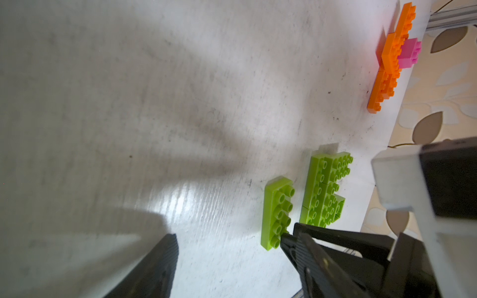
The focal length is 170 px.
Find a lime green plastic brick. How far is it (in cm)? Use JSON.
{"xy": [279, 190], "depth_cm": 15.2}
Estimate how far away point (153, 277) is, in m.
0.070
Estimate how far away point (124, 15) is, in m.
0.065
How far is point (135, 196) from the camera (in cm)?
8.3
